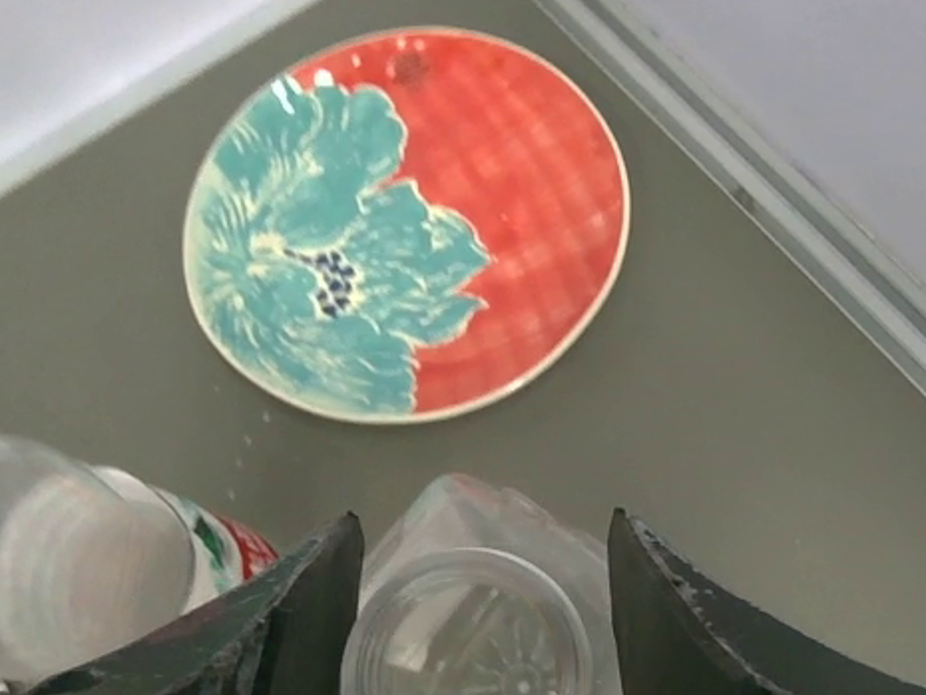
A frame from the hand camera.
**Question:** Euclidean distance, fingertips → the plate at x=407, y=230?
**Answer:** 273 mm

